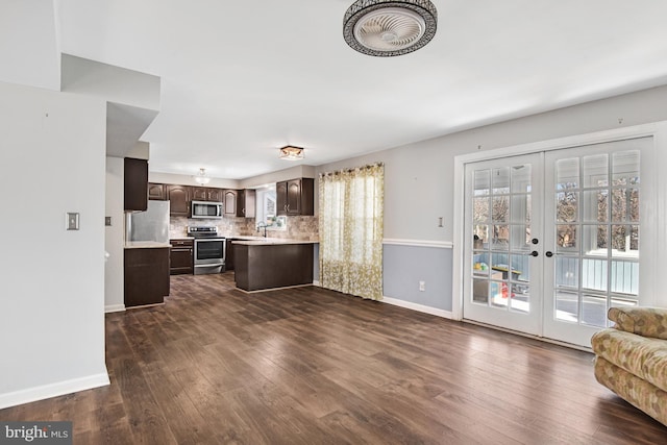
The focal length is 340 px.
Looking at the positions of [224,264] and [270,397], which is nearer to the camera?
[270,397]

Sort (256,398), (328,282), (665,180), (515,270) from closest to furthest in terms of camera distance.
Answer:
(256,398) → (665,180) → (515,270) → (328,282)

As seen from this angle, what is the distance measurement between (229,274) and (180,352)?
16.8ft

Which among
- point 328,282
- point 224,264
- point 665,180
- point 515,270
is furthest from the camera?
point 224,264

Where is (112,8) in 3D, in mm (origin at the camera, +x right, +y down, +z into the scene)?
(-1208, -1166, 1869)

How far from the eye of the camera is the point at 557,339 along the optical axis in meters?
3.47

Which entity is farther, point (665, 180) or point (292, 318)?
point (292, 318)

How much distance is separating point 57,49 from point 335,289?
5.08 meters

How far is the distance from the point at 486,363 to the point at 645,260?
63.5 inches

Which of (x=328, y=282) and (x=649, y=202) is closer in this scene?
(x=649, y=202)

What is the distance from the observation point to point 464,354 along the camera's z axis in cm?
315

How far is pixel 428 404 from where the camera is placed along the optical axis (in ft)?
7.42

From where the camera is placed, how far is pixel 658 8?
185cm

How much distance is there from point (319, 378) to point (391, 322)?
1.76m

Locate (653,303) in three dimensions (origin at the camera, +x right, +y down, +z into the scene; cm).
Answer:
(268, 68, 287)

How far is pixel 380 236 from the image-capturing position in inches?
212

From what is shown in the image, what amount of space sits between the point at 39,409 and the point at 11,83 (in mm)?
2095

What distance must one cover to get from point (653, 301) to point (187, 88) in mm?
4358

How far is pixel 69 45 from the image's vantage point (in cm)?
225

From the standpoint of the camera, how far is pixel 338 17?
196 centimetres

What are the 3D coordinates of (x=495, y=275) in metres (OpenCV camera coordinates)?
(1.90, 0.62, 4.01)

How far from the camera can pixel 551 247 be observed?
3533 mm

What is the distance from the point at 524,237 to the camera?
3748 mm
